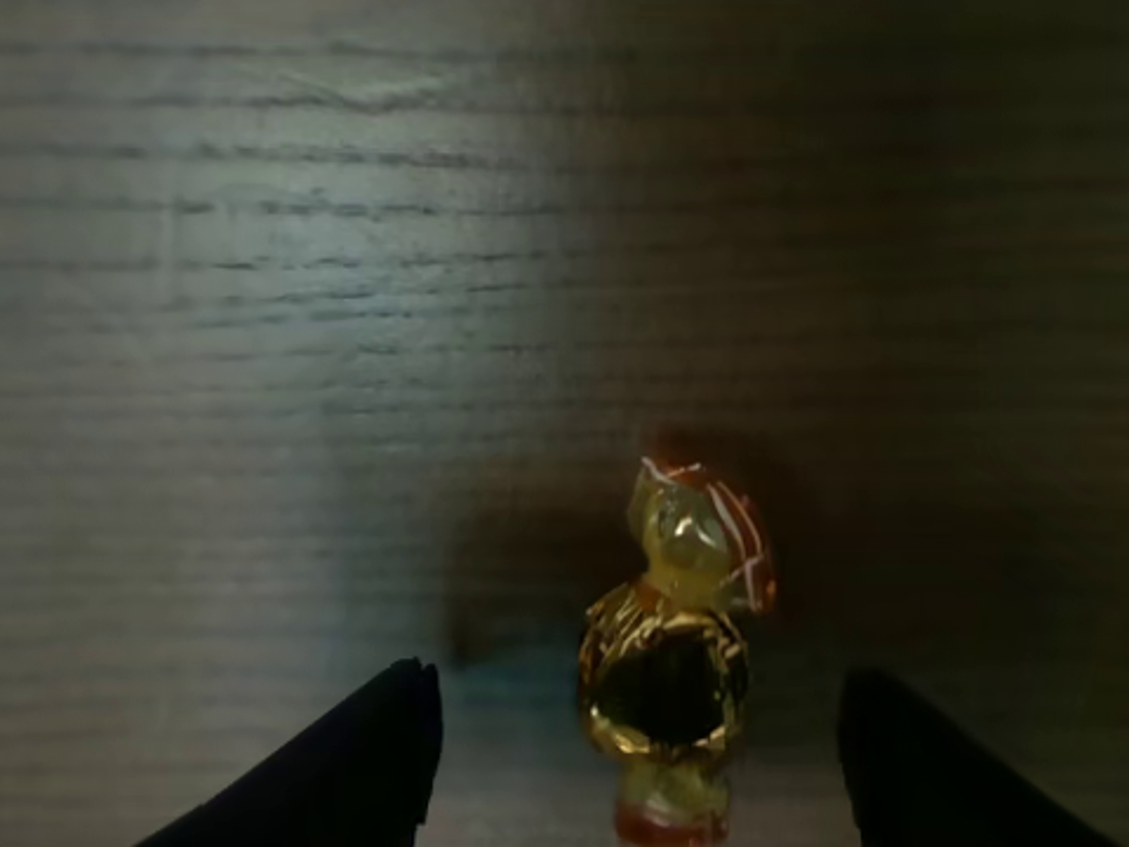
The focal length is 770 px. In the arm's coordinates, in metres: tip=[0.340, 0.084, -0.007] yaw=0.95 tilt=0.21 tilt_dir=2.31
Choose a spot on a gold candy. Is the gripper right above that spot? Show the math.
Gold candy: at (666, 671)
Going straight down, the gripper lands at: (652, 667)
Error right in the picture ~ 0.001 m
Error up in the picture ~ 0.007 m
Picture right, in the arm's axes = (cos(yaw), sin(yaw)) = (cos(0.95), sin(0.95)) = (0.582, 0.813)
Picture up, in the arm's axes = (-sin(yaw), cos(yaw)) = (-0.813, 0.582)
Move = error right * picture right + error up * picture up = 0.001 * (0.582, 0.813) + 0.007 * (-0.813, 0.582) = (-0.005, 0.005) m
New position = tip + move = (0.340, 0.084) + (-0.005, 0.005) = (0.335, 0.089) m
Length of the move = sqrt((-0.005)**2 + 0.005**2) = 0.007 m
Lined up (within 0.02 m)? 0.007 < 0.02, so yes
